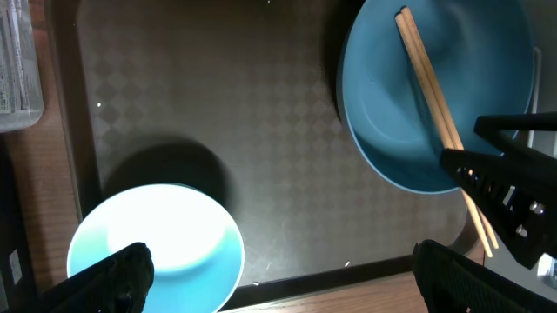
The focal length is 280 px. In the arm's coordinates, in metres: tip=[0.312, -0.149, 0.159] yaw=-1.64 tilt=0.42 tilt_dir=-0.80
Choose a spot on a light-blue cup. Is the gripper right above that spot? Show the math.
Light-blue cup: pixel (165, 216)
Where the gripper would land: (226, 168)
Offset right in the image ~ -0.052 m
Offset up in the image ~ -0.039 m
Image right, in the arm's axes = (cos(yaw), sin(yaw)) = (cos(-1.64), sin(-1.64)) = (-0.069, -0.998)
Image up, in the arm's axes = (-sin(yaw), cos(yaw)) = (0.998, -0.069)
Move = offset right * image right + offset up * image up = -0.052 * (-0.069, -0.998) + (-0.039) * (0.998, -0.069) = (-0.035, 0.055) m
Goal = tip + move = (0.312, -0.149) + (-0.035, 0.055) = (0.277, -0.094) m
Length of the move = sqrt((-0.035)**2 + 0.055**2) = 0.065 m
Lined up (within 0.02 m)? 0.065 >= 0.02, so no
